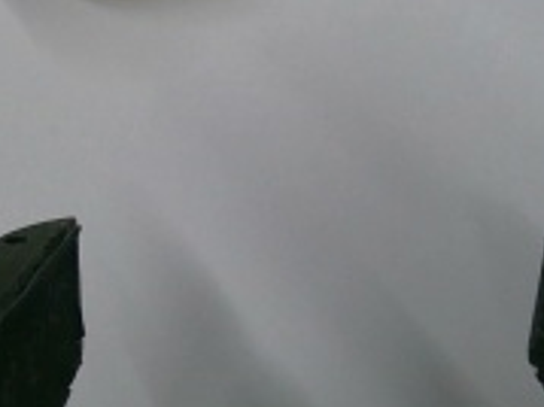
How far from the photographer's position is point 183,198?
14.5 centimetres

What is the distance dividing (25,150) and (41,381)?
0.299 ft

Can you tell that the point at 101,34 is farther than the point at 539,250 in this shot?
Yes

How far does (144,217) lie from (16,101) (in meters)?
0.049

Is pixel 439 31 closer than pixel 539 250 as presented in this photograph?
No

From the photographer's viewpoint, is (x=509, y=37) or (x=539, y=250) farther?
(x=509, y=37)

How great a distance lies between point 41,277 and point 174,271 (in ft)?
0.198

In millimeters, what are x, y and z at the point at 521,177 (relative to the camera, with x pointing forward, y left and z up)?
(139, -51, 5)

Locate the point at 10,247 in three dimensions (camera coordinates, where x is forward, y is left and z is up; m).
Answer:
(0.083, 0.033, -0.006)

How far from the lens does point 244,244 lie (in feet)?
0.454

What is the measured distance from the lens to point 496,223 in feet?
0.444

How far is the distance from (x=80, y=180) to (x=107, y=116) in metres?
0.018

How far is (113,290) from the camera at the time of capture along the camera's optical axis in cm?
13.6

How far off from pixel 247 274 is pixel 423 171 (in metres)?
0.043

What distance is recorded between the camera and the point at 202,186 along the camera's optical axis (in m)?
0.146

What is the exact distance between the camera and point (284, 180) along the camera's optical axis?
0.144 m

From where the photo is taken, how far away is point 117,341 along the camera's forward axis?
0.131 meters

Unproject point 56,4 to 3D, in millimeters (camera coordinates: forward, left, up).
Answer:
(175, 58, 53)

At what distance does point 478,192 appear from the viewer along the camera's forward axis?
5.46 inches

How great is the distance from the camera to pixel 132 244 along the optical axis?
0.141 metres
